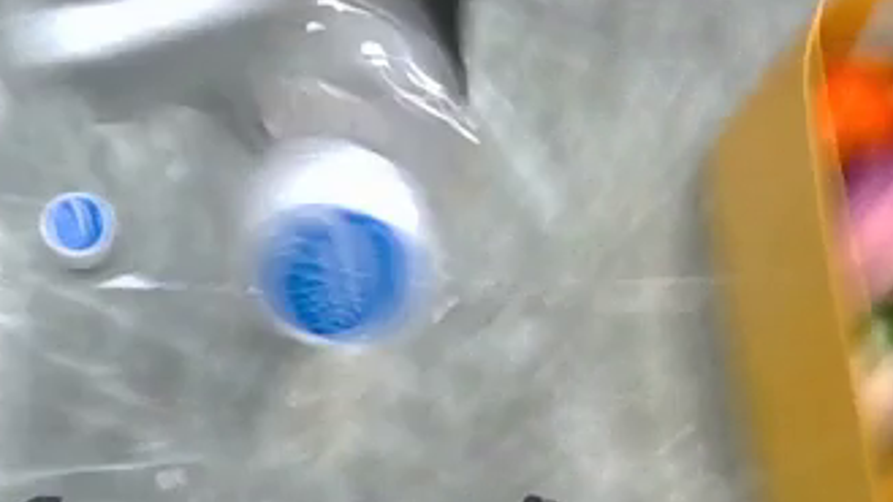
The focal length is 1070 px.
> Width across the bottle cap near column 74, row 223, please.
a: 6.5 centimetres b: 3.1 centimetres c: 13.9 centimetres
b
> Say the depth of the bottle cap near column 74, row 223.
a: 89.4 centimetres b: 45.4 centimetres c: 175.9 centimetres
b
